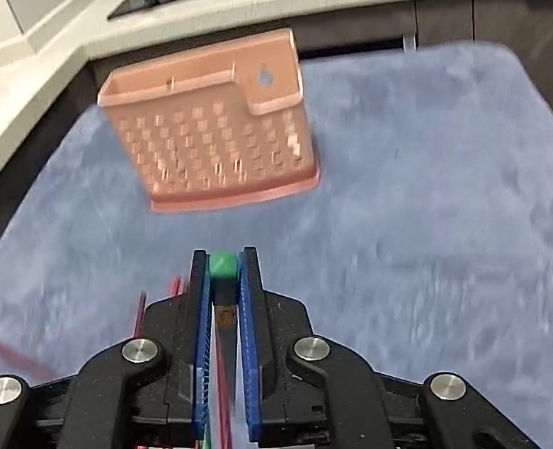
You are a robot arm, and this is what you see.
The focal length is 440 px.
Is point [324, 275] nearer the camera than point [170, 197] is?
Yes
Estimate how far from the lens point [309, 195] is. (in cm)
44.0
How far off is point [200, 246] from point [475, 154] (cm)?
29.8
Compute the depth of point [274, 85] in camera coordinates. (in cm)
41.8
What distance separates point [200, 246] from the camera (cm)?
42.5
